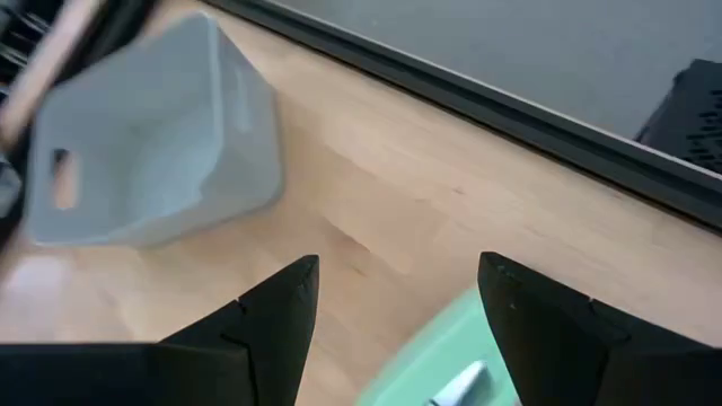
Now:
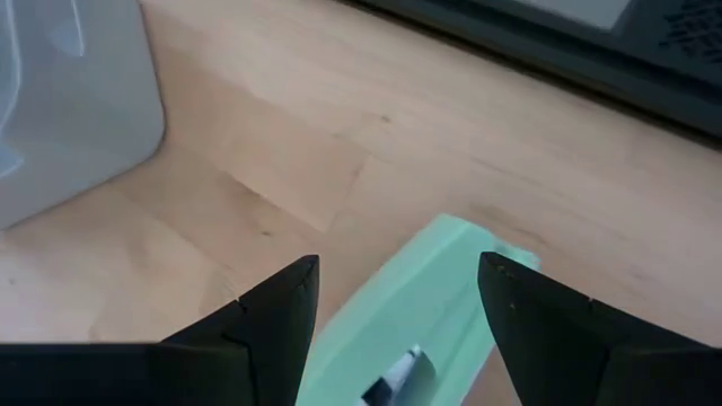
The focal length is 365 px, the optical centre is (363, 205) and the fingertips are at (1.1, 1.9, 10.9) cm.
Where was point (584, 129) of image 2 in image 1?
[616, 213]
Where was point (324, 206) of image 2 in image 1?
[406, 254]
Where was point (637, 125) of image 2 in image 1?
[660, 214]
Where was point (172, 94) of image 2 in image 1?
[289, 157]
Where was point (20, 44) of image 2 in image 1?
[223, 125]
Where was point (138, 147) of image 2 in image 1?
[258, 193]
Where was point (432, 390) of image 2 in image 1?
[488, 400]
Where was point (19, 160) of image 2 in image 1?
[201, 196]
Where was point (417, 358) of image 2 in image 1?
[478, 372]
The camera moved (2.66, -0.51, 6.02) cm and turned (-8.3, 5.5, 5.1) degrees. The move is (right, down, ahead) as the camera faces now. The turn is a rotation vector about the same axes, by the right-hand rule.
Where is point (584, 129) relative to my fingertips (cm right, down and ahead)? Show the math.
Same point in image 1: (616, 213)
Lens distortion: small, but the shift is too small to rely on once the turn is undone
Estimated depth ≈ 15.7 cm
Right of the camera = (x − centre x) × depth / focal length = (584 − 363) × 15.7 / 365 = 9.5 cm
Down from the camera = (y − centre y) × depth / focal length = (129 − 205) × 15.7 / 365 = -3.3 cm
From the fingertips = (right, down, depth) − fingertips = (9.5, -3.3, 15.7) − (1.1, 1.9, 10.9) = (8.4, -5.2, 4.8) cm
Between the fingers? no
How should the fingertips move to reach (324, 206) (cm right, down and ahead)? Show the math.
Same point in image 1: (406, 254)
Lens distortion: small
Corrected for the turn = (406, 254) rotated by (8.3, -5.5, -5.1) degrees = (372, 198)
Parallax in x = 372 − 324 = 48 px
Pixels from centre = 372 − 363 = 9 px
Depth = (focal length × move right − pixels from centre × move ahead) / parallax = (365 × 2.66 − 9 × 6.02) / 48 = (970.9 − 54.18) / 48 = 916.72 / 48 = 19.1 cm
Right of the camera = (x − centre x) × depth / focal length = (324 − 363) × 19.1 / 365 = -2.0 cm
Down from the camera = (y − centre y) × depth / focal length = (206 − 205) × 19.1 / 365 = 0.1 cm
From the fingertips = (right, down, depth) − fingertips = (-2.0, 0.1, 19.1) − (1.1, 1.9, 10.9) = (-3.1, -1.8, 8.2) cm
Between the fingers? no
